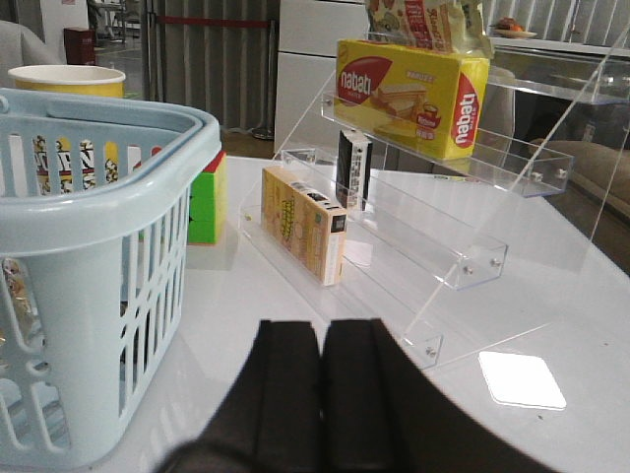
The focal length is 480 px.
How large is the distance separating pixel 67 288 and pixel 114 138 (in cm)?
19.7

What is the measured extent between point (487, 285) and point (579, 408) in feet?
0.596

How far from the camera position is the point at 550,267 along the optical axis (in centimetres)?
59.7

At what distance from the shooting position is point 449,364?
413 mm

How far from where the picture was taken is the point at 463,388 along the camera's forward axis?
1.267 ft

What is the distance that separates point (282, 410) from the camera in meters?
0.081

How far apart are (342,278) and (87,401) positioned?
0.304 m

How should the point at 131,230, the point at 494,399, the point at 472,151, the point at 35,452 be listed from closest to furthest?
the point at 131,230
the point at 35,452
the point at 494,399
the point at 472,151

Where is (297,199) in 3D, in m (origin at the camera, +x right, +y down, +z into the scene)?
(-0.015, -0.027, 0.517)

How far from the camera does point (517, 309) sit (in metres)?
0.500

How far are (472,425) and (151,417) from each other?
312 millimetres

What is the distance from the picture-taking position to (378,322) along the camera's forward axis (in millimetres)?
109

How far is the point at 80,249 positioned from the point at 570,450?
33.9 cm

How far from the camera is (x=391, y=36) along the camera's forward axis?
0.551m

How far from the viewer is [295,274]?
525mm

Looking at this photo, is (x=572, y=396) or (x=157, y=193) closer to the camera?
(x=157, y=193)

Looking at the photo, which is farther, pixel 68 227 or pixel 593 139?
pixel 593 139

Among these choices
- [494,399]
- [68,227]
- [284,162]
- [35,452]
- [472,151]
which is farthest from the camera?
[284,162]

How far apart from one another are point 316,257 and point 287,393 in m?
0.413

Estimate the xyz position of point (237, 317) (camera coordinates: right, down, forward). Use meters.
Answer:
(-0.069, 0.086, 0.448)

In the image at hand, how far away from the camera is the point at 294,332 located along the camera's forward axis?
0.347 ft

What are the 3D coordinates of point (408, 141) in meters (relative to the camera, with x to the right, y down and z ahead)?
(0.097, -0.084, 0.489)

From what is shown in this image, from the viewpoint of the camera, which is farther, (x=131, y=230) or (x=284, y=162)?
(x=284, y=162)
